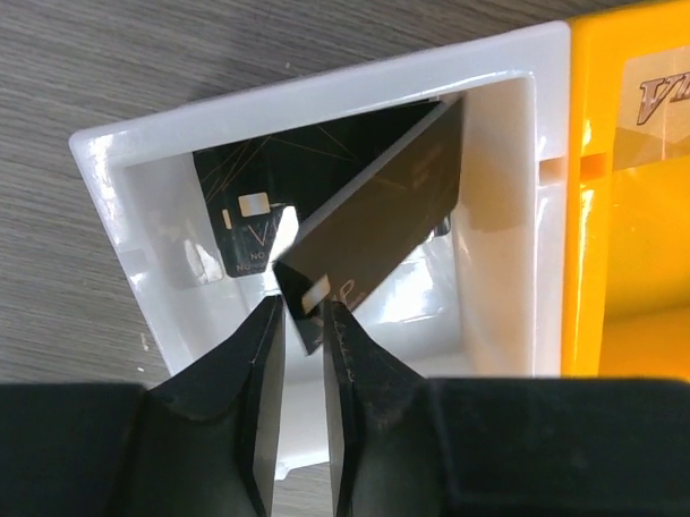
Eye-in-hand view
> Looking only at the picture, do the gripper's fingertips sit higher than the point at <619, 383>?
yes
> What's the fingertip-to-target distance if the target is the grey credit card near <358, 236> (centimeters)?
approximately 2.8 centimetres
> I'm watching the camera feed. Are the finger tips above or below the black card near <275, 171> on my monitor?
below
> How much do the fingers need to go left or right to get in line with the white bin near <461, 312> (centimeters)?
7.5 centimetres right
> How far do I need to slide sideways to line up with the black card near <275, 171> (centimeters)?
1.0 centimetres left
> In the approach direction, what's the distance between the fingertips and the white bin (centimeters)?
approximately 4.4 centimetres
